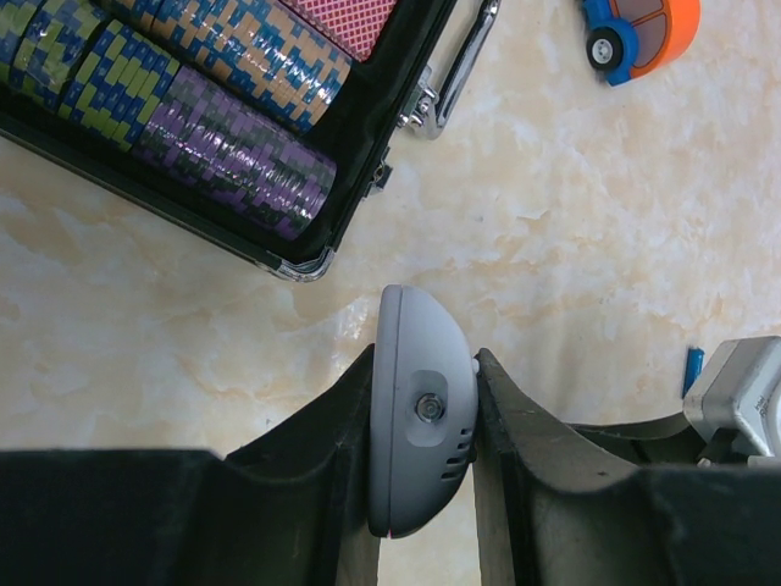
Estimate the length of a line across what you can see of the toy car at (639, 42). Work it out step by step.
True size ≈ 6.3 cm
Opposite edges: (587, 42), (691, 42)
Size in the image = 691 - 587 = 104 px
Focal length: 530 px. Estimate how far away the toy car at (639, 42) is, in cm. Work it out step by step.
Depth = focal length × true size / size in the image = 530 × 6.3 / 104 = 32.1 cm
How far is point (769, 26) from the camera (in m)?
0.470
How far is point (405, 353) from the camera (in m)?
0.093
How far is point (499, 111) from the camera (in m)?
0.314
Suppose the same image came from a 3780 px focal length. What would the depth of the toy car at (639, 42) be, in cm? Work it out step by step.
Depth = focal length × true size / size in the image = 3780 × 6.3 / 104 = 229.0 cm
